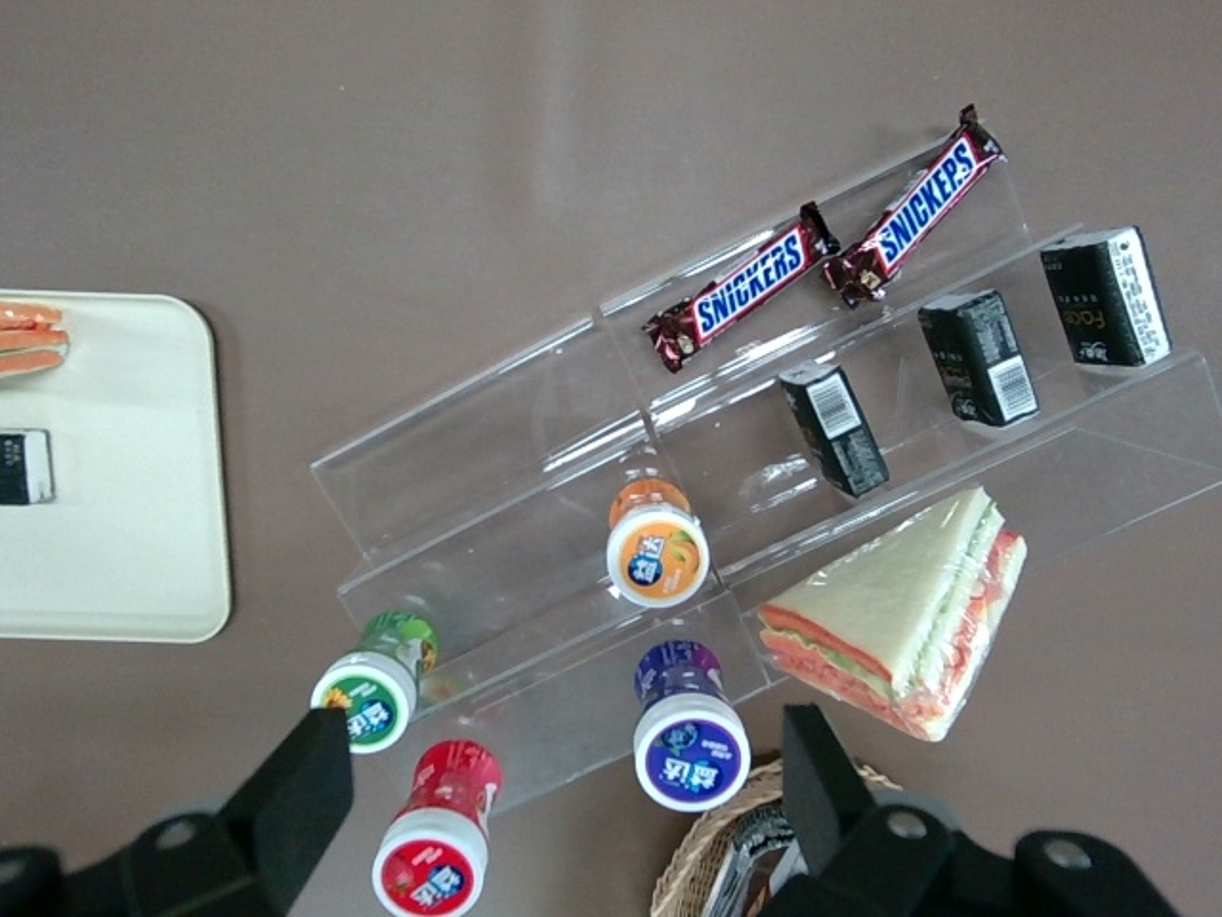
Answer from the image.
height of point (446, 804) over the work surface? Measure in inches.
8.2
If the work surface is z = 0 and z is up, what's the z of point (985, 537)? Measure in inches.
6.9
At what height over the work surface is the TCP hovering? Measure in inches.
15.8
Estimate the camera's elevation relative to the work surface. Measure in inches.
21.4
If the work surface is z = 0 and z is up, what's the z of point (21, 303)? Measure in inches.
0.8
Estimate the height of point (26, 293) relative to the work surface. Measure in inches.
0.0
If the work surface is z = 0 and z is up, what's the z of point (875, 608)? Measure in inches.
8.5
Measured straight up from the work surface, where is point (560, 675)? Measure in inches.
5.8
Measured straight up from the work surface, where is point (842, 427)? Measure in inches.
5.4
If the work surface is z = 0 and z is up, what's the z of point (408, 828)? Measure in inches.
8.9
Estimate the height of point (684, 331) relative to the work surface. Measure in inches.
1.7
